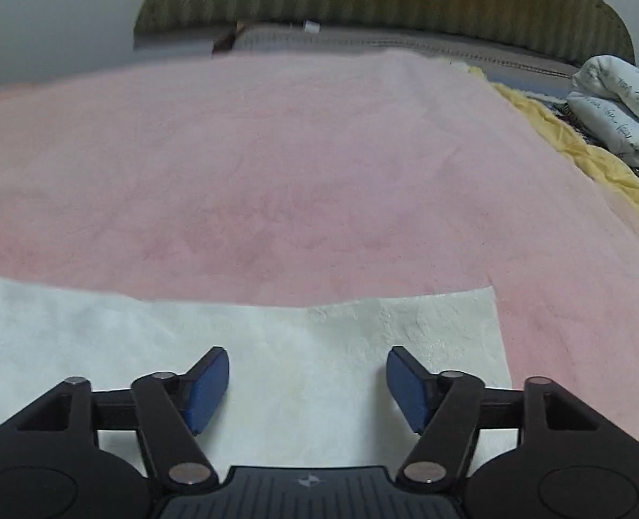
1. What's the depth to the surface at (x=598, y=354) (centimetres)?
Around 18.7 centimetres
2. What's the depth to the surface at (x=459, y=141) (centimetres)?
Around 37.4 centimetres
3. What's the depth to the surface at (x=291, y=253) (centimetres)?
Around 23.8 centimetres
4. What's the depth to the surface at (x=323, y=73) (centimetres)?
Around 52.6 centimetres
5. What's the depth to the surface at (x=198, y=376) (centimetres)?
Around 10.9 centimetres
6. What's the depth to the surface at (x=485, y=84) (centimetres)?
Around 55.2 centimetres
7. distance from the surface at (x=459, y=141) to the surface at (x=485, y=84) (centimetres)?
Around 26.8 centimetres
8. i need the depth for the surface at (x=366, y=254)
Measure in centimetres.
Around 24.0 centimetres
